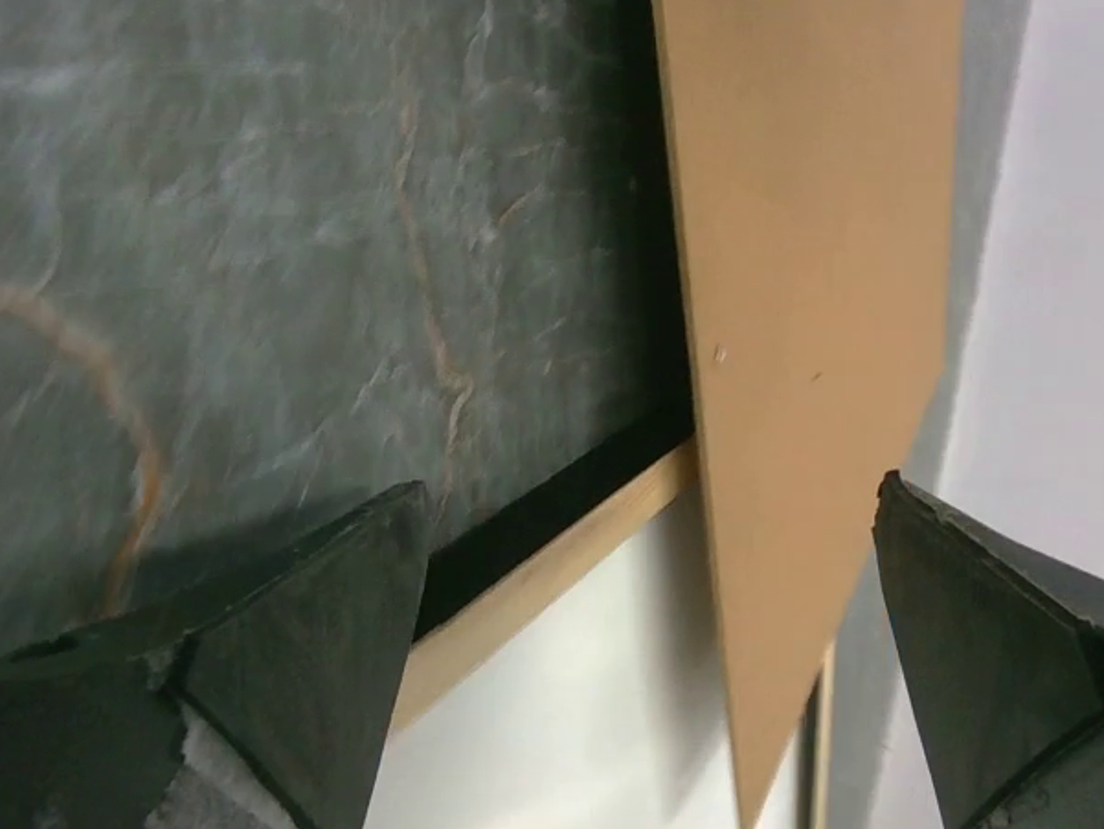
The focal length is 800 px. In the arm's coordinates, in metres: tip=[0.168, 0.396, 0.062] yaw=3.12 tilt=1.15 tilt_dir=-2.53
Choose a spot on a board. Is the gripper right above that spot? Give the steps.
Board: pixel (809, 50)
Spot straight below the gripper: (445, 449)
Offset right in the image ≈ 0.142 m
Offset up in the image ≈ 0.091 m
Image right, in the arm's axes = (cos(yaw), sin(yaw)) = (cos(3.12), sin(3.12)) = (-1.000, 0.022)
Image up, in the arm's axes = (-sin(yaw), cos(yaw)) = (-0.022, -1.000)
Move = offset right × image right + offset up × image up = 0.142 × (-1.000, 0.022) + 0.091 × (-0.022, -1.000) = (-0.144, -0.088) m
New position = tip + move = (0.168, 0.396) + (-0.144, -0.088) = (0.024, 0.308) m
Distance to move = √((-0.144)² + (-0.088)²) = 0.169 m
Lined up (within 0.02 m)? 0.169 ≥ 0.02, so no
